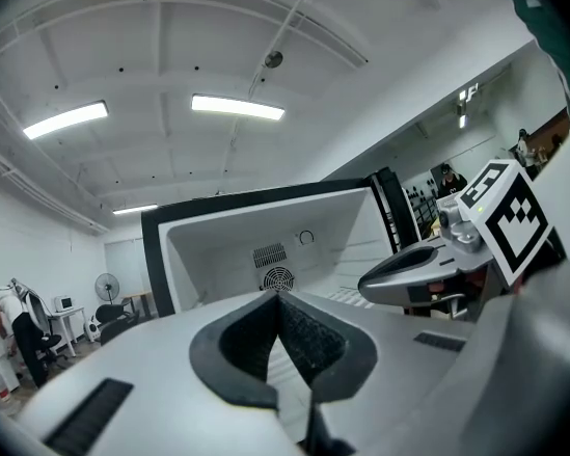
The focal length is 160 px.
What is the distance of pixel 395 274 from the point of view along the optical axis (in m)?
0.140

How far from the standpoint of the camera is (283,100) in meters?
2.421

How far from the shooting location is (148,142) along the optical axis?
2.213 m

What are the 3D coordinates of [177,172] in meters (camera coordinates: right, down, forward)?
(-2.930, -1.468, 3.530)

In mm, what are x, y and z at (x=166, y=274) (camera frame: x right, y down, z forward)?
(-133, 56, 148)

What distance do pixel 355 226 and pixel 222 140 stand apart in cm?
368.4

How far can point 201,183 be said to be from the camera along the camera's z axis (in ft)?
14.557

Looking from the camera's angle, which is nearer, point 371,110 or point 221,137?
point 371,110

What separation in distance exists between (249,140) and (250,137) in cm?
11.7

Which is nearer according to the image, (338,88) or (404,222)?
(404,222)

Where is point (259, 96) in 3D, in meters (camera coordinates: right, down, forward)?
(-0.427, -2.327, 2.194)

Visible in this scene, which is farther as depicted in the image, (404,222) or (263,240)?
(263,240)

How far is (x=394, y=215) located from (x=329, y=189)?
0.151 metres

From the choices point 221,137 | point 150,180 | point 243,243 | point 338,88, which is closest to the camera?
point 243,243

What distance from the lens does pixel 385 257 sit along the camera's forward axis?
0.301 metres

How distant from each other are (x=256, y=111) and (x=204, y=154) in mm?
2276

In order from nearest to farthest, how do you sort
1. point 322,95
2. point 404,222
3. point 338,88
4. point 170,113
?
point 404,222 → point 170,113 → point 338,88 → point 322,95

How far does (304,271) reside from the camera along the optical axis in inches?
17.31

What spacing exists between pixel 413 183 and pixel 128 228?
9.505 meters

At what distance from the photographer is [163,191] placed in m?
4.009

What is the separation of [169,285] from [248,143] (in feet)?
12.973

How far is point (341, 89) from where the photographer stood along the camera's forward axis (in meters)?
2.170

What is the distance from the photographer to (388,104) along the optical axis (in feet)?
5.574
